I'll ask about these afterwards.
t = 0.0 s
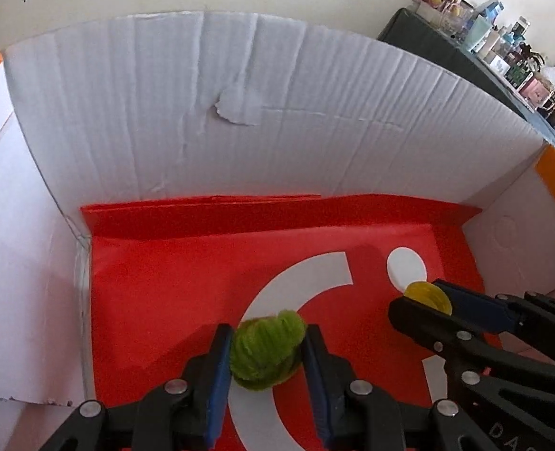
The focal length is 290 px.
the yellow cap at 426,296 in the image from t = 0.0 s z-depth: 148 mm.
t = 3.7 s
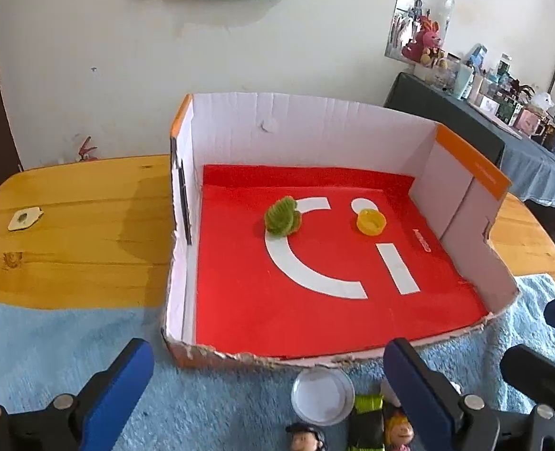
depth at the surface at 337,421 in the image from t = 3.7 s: 144 mm.
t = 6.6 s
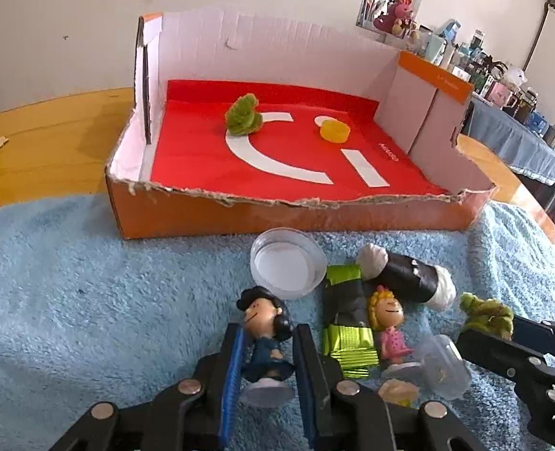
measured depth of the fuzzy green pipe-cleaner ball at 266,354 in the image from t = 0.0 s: 96 mm.
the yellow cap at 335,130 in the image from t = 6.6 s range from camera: 286 mm.
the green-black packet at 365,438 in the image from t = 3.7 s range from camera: 137 mm.
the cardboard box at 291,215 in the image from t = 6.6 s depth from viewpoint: 156 mm.
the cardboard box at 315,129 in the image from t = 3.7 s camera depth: 296 mm.
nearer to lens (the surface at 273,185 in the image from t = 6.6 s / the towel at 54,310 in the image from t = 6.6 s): The towel at 54,310 in the image from t = 6.6 s.
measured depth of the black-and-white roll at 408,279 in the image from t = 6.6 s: 144 mm.
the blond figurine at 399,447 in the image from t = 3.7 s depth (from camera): 132 mm.
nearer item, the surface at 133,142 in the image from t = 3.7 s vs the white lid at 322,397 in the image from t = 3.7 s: The white lid at 322,397 in the image from t = 3.7 s.
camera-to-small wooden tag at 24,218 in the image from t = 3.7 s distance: 258 mm.
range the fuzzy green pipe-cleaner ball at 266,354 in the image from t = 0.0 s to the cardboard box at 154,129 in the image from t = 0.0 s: 89 mm.
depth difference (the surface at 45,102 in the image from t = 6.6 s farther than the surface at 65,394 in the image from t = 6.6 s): 211 mm.
